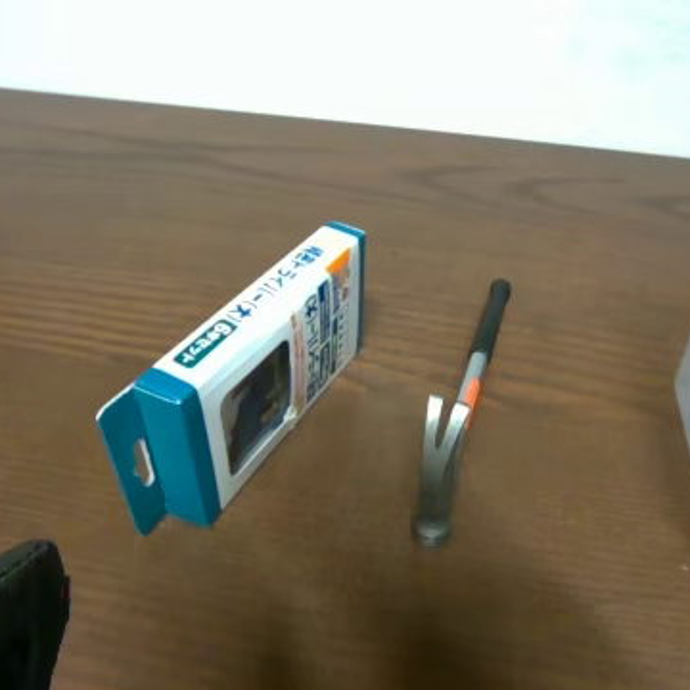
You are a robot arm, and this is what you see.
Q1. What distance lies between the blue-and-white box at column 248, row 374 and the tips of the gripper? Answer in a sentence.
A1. That's about 16.4cm.

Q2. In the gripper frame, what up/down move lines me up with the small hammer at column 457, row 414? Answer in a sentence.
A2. Shift 5.7cm down.

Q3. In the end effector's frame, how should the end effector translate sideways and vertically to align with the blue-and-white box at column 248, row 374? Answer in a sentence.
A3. Go 6.5cm to the left and 4.5cm down.

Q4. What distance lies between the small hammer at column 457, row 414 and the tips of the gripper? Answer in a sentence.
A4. That's about 14.5cm.

